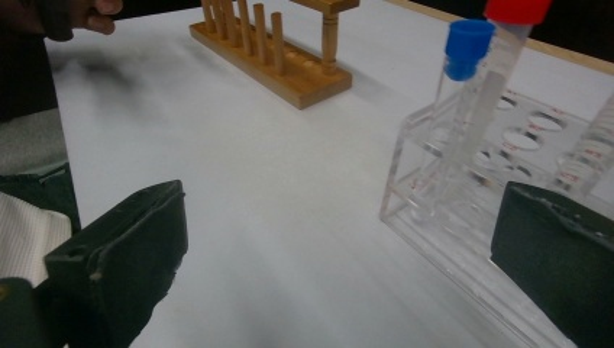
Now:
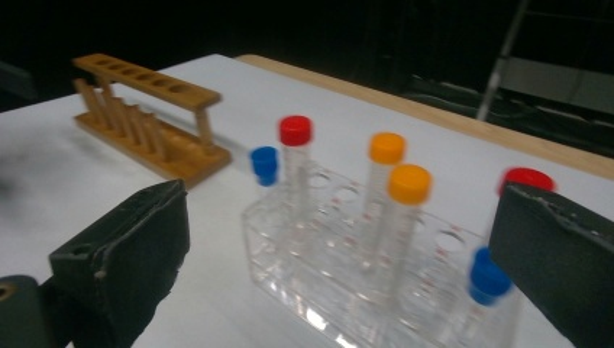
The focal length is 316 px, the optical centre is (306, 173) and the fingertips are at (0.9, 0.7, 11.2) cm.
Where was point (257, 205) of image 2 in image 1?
[427, 111]
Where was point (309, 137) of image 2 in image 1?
[542, 16]
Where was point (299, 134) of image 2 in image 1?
[532, 5]
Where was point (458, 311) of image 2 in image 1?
out of view
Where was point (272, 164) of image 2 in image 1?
[484, 44]
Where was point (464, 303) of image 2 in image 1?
out of view
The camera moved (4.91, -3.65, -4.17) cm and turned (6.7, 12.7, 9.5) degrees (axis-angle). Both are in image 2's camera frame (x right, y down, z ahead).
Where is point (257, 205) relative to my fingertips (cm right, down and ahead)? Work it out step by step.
Match in image 1: (427, 111)
Lens distortion: small
With the camera's turn undone = (427, 111) rotated by (-6.7, -12.7, -9.5) degrees = (343, 139)
Disparity in x = 343 - 257 = 86 px
Pixels from centre = 343 - 306 = 37 px
Depth = (focal length * move right - pixels from centre * move ahead) / disparity = (316 * 4.91 - 37 * (-4.17)) / 86 = (1551.56 - (-154.29)) / 86 = 1705.85 / 86 = 19.8 cm
Right of the camera = (x - centre x) * depth / focal length = (257 - 306) * 19.8 / 316 = -3.1 cm
Down from the camera = (y - centre y) * depth / focal length = (205 - 173) * 19.8 / 316 = 2.0 cm
From the fingertips = (right, down, depth) - fingertips = (-3.1, 2.0, 19.8) - (0.9, 0.7, 11.2) = (-4.0, 1.3, 8.6) cm
Between the fingers? no
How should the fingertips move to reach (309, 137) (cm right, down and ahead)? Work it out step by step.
Match in image 1: (542, 16)
Lens distortion: small
With the camera's turn undone = (542, 16) rotated by (-6.7, -12.7, -9.5) degrees = (418, 49)
Disparity in x = 418 - 309 = 109 px
Pixels from centre = 418 - 306 = 112 px
Depth = (focal length * move right - pixels from centre * move ahead) / disparity = (316 * 4.91 - 112 * (-4.17)) / 109 = (1551.56 - (-467.04)) / 109 = 2018.6 / 109 = 18.5 cm
Right of the camera = (x - centre x) * depth / focal length = (309 - 306) * 18.5 / 316 = 0.2 cm
Down from the camera = (y - centre y) * depth / focal length = (137 - 173) * 18.5 / 316 = -2.1 cm
From the fingertips = (right, down, depth) - fingertips = (0.2, -2.1, 18.5) - (0.9, 0.7, 11.2) = (-0.7, -2.8, 7.3) cm
Between the fingers? no
